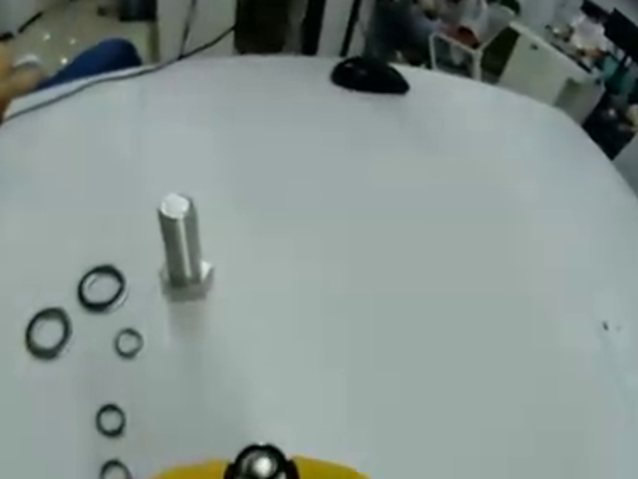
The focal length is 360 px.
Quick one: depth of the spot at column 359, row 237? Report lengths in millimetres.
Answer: 266 millimetres
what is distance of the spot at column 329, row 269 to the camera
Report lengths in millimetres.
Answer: 241 millimetres
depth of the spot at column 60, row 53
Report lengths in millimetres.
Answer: 2104 millimetres
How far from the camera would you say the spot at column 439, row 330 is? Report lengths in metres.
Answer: 0.229 metres
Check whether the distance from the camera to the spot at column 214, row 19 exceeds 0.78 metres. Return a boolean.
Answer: true
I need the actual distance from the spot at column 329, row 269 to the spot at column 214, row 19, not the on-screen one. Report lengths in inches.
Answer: 66.5 inches
